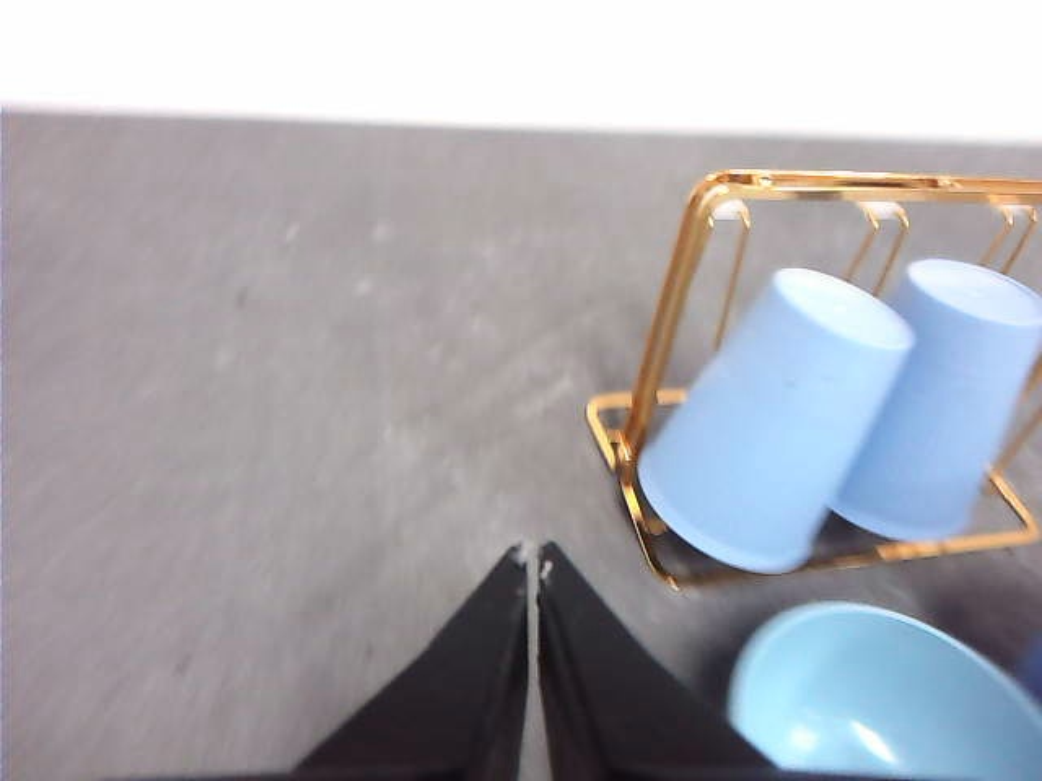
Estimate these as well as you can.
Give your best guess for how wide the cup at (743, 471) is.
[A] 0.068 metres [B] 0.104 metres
[A] 0.068 metres
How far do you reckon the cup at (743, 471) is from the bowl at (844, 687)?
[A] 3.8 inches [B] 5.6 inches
[A] 3.8 inches
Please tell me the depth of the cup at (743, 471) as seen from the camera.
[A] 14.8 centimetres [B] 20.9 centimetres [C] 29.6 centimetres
[C] 29.6 centimetres
